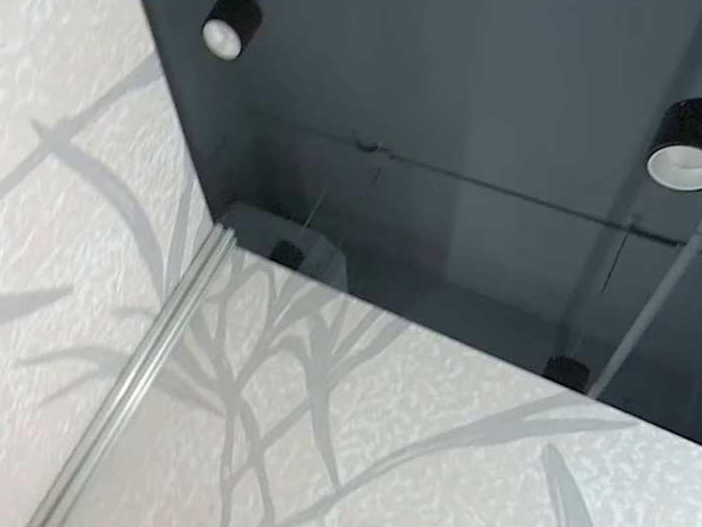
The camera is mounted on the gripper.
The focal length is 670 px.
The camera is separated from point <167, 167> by 79 centimeters.
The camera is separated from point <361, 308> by 93 centimeters.
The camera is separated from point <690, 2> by 280 centimeters.
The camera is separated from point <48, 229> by 63 centimeters.
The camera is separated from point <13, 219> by 57 centimeters.
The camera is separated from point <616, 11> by 292 centimeters.
